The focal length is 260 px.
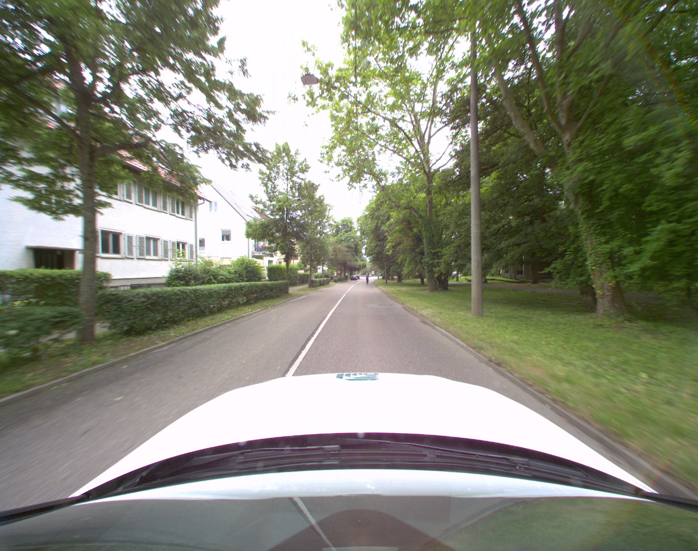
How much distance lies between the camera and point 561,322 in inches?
278

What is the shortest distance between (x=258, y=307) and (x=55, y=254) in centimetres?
783

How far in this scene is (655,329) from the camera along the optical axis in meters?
5.98

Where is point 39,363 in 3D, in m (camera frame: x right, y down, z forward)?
(-5.03, 1.41, 4.18)

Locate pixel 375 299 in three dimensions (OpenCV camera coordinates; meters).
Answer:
(1.37, 1.60, 16.50)

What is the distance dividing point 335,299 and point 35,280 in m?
12.1

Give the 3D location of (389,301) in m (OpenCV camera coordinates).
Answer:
(2.03, 1.56, 15.03)

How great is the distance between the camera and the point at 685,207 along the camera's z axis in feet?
17.8

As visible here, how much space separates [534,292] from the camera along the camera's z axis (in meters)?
16.8

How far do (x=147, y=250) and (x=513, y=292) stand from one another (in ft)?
73.5

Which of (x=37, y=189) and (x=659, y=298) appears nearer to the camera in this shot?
(x=37, y=189)

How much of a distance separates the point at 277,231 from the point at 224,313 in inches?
438

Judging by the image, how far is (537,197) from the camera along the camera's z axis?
8802 millimetres

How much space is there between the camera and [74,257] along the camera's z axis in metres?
10.7

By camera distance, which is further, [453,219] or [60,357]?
[453,219]

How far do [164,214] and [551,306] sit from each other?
2103cm

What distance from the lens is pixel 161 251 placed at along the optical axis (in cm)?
1542

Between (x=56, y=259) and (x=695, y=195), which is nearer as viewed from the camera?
(x=695, y=195)

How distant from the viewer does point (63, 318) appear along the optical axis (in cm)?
430

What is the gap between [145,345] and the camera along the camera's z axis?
5.61 m

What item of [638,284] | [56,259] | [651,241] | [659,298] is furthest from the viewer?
[56,259]

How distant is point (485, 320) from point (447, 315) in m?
1.21

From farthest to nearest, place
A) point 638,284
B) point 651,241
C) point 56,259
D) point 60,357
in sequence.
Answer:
point 56,259 → point 638,284 → point 651,241 → point 60,357
